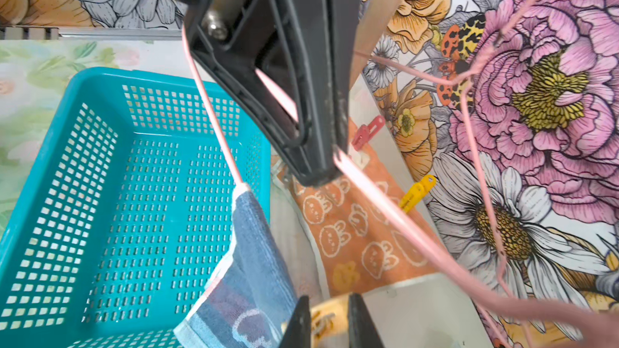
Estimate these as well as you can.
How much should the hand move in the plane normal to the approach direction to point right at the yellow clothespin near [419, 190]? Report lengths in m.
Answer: right by 0.086 meters, down by 0.051 meters
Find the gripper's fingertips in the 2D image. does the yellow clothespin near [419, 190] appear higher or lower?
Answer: higher
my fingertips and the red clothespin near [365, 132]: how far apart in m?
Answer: around 0.197 meters
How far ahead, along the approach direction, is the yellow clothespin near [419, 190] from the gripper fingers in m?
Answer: around 0.152 meters
